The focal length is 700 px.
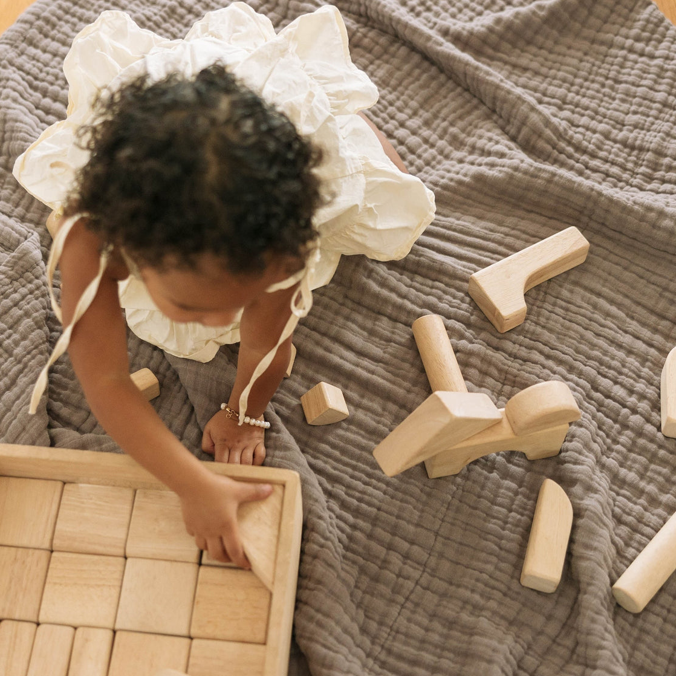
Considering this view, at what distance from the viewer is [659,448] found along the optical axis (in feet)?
2.77

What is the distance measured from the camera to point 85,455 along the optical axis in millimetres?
661

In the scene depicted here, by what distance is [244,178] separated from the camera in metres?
0.51

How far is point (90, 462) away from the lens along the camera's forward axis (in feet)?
2.16

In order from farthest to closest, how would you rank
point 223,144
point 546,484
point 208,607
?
point 546,484 > point 208,607 > point 223,144

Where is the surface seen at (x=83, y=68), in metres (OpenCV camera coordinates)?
(-0.29, -0.30, 0.79)

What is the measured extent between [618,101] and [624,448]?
20.6 inches

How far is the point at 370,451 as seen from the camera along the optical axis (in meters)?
0.83

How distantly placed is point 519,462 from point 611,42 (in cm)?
68

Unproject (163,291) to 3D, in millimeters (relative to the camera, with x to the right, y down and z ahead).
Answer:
(-142, -38, 569)

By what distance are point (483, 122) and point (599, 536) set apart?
600 millimetres

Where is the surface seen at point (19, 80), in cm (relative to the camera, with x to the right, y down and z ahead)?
(-44, -36, 98)

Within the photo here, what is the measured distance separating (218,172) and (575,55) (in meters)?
0.78

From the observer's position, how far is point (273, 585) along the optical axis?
0.62 m

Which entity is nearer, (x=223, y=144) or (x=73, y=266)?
(x=223, y=144)

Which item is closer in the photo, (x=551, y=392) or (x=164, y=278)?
(x=164, y=278)

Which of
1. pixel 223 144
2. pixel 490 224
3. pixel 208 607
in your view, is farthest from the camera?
pixel 490 224

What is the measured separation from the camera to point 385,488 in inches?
31.8

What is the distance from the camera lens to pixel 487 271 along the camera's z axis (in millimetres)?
892

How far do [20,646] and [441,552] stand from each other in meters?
0.43

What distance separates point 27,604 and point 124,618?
90 millimetres

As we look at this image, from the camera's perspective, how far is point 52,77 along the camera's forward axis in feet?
3.26
